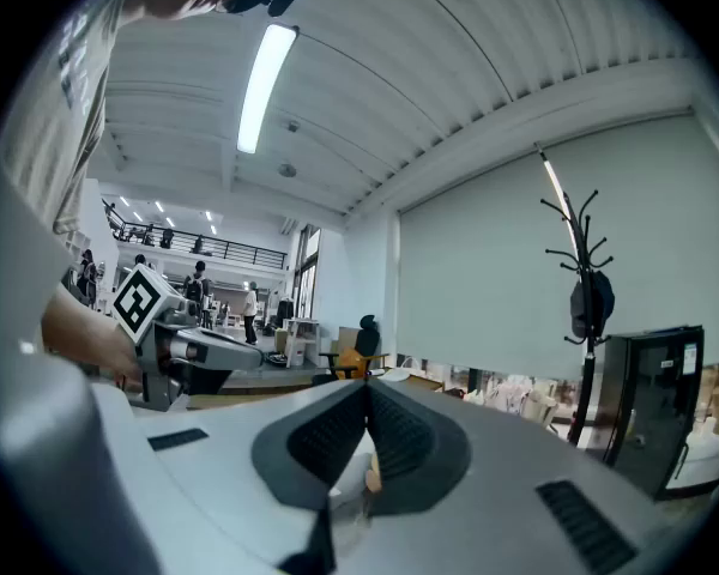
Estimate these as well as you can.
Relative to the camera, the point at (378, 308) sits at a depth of two hundred eleven centimetres.
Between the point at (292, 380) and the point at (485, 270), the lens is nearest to the point at (485, 270).
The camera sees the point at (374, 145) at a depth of one hundred sixty-nine centimetres.
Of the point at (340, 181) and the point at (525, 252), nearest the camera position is the point at (525, 252).
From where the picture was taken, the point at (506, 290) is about one hundred fifteen centimetres away.
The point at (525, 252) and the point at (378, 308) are one hundred fifty-seven centimetres apart.
